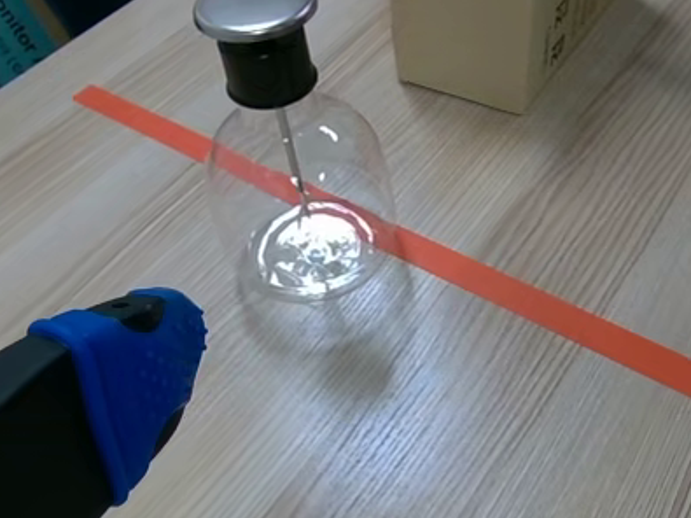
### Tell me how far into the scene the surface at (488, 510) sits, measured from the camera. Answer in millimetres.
288 millimetres.

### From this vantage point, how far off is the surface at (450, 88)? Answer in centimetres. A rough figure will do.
46 centimetres.

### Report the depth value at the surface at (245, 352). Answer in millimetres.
362 millimetres.

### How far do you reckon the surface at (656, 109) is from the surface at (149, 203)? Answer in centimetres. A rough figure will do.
33 centimetres.

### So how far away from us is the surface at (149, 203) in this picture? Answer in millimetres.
444 millimetres.

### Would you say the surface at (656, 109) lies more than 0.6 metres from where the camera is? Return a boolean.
False

